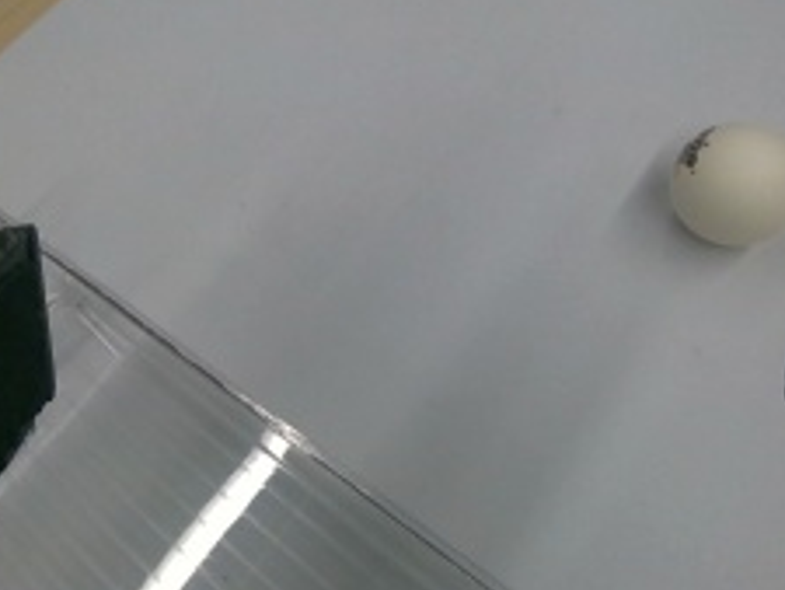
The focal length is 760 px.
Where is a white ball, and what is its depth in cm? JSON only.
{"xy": [741, 165], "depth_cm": 23.1}
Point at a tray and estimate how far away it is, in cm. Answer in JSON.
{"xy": [169, 507], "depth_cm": 24.3}
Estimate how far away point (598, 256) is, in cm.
26.4
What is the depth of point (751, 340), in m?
0.24
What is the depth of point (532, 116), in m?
0.30
